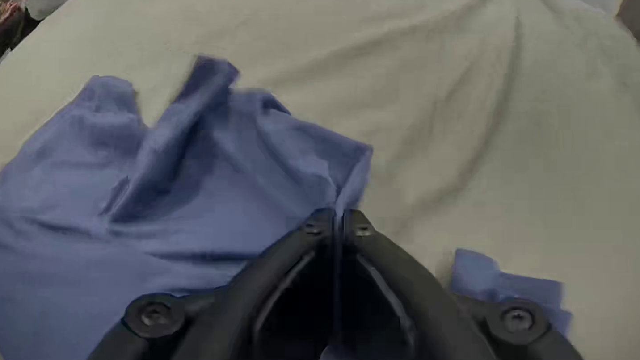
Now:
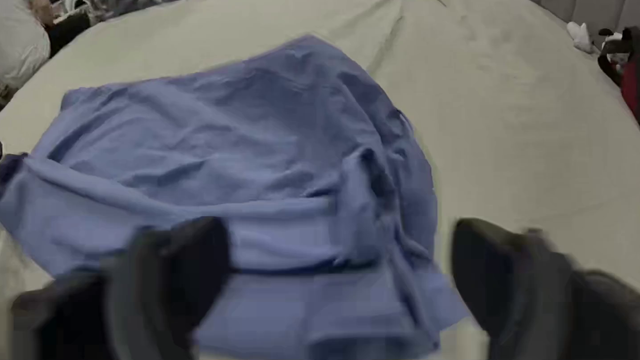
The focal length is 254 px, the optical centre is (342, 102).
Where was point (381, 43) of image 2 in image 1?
[505, 57]
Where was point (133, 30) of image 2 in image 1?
out of view
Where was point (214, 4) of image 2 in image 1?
out of view
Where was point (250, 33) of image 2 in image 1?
out of view
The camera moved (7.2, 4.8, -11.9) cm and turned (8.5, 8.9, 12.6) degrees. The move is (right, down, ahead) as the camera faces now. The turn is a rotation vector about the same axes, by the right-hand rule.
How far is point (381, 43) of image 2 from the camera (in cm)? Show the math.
In image 1: (505, 57)
Lens distortion: too large to triangulate
Depth ≈ 40.9 cm
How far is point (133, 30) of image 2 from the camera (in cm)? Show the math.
In image 1: out of view, so can't triangulate
Depth ≈ 62.8 cm
